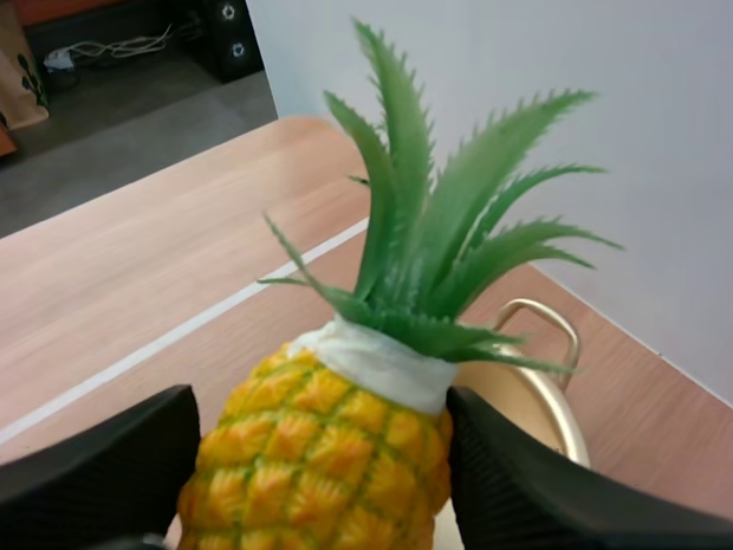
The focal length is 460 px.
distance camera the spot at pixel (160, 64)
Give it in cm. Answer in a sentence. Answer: In this image, the depth of the spot at pixel (160, 64) is roughly 219.0 centimetres.
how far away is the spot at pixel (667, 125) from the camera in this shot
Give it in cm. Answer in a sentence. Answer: From where the picture was taken, the spot at pixel (667, 125) is about 25.3 centimetres away.
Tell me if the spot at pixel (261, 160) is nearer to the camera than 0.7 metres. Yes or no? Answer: yes
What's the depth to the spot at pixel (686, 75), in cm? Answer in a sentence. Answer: The spot at pixel (686, 75) lies at roughly 23.2 centimetres from the camera.
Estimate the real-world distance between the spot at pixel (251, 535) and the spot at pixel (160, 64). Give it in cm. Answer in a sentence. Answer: A string stretched from the spot at pixel (251, 535) to the spot at pixel (160, 64) would measure 254.4 centimetres.
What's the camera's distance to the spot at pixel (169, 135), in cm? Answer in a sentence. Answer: Relative to the camera, the spot at pixel (169, 135) sits at a depth of 178.2 centimetres.
